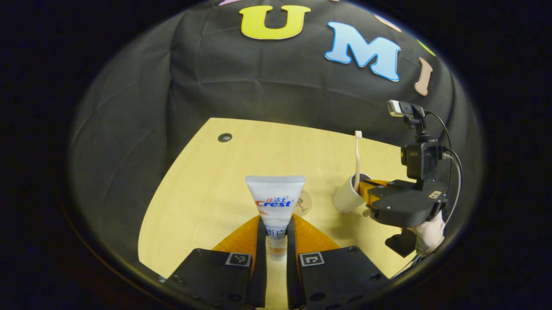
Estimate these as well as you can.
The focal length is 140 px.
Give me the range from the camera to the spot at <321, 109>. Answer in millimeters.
about 540 mm
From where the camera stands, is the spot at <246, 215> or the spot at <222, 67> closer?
the spot at <246, 215>
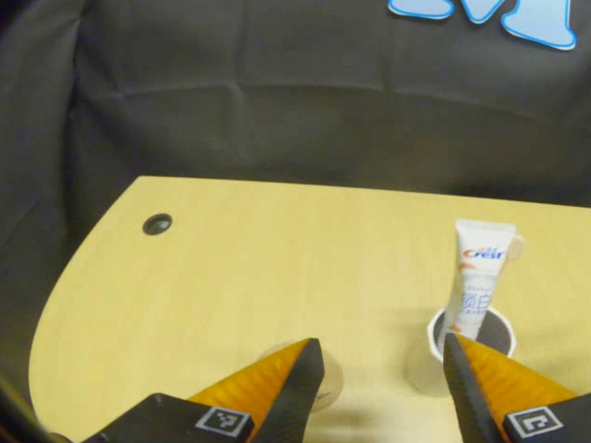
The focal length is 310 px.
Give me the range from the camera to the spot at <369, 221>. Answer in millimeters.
about 495 mm
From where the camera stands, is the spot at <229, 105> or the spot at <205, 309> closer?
the spot at <205, 309>
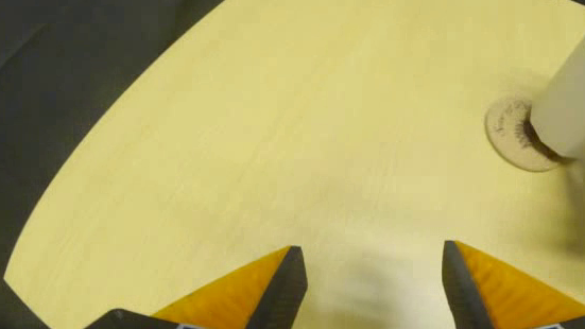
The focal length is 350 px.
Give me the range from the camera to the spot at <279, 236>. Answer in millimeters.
about 250 mm
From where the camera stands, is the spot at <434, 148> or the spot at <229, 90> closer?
the spot at <434, 148>
